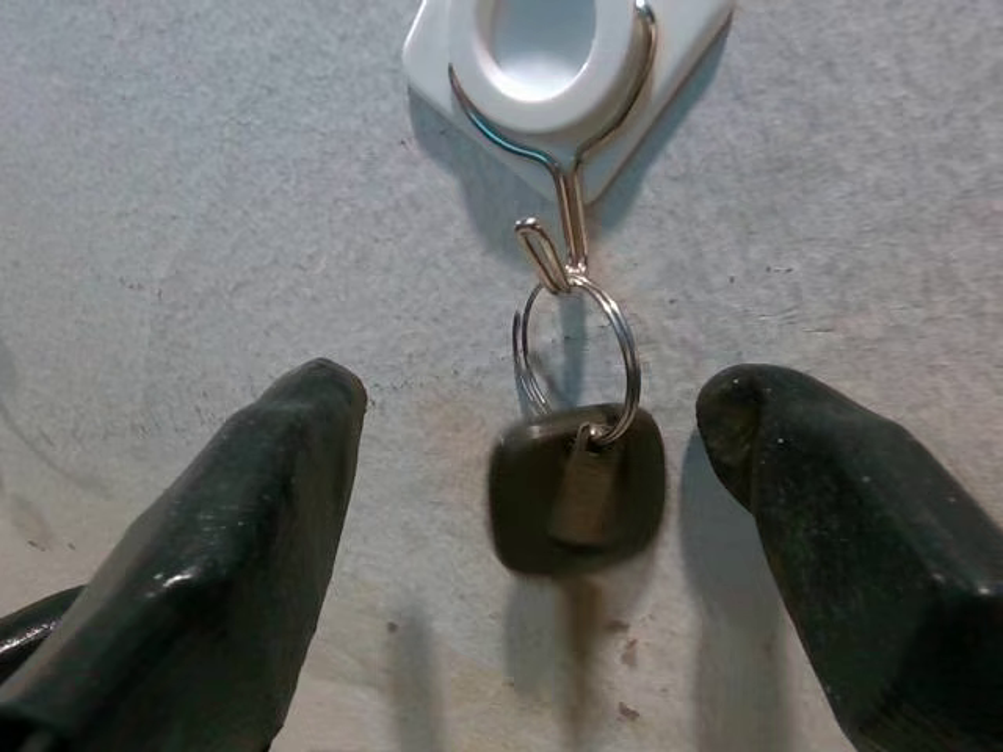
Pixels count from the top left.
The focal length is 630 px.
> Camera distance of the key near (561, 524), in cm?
About 11.2 centimeters.
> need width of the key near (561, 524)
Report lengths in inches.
About 1.3 inches.
